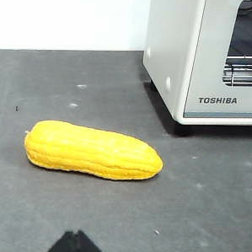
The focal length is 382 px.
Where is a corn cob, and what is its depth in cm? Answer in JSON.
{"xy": [92, 150], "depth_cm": 35.6}
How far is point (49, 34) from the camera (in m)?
0.727
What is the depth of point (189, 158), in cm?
40.6
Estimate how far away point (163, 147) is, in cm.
42.8
